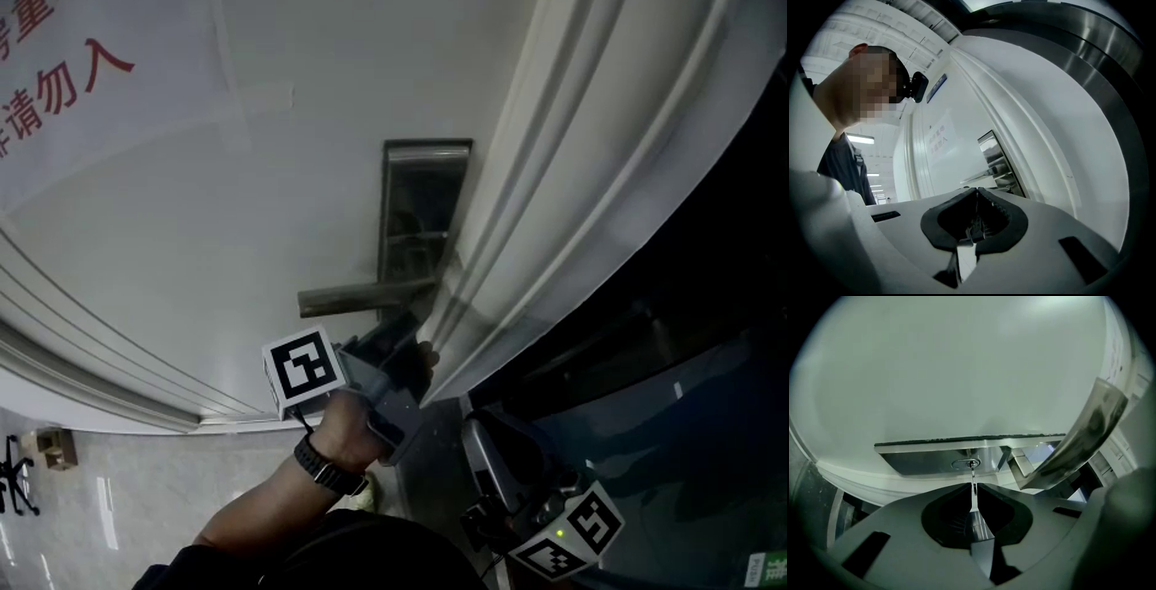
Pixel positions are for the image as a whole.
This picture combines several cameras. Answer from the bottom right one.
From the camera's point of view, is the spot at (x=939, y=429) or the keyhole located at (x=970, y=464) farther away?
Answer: The keyhole located at (x=970, y=464).
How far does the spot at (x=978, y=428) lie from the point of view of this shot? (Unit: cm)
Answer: About 9.2 centimetres.
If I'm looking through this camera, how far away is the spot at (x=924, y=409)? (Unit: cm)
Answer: About 6.8 centimetres.
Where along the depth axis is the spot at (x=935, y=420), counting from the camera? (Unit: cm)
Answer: About 7.7 centimetres.
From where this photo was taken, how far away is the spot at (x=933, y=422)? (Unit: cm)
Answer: About 7.8 centimetres.
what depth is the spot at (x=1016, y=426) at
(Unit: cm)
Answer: About 9.6 centimetres.
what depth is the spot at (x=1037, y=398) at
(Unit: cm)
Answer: About 7.4 centimetres.
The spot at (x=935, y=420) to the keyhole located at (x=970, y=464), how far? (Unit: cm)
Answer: About 7.0 centimetres.
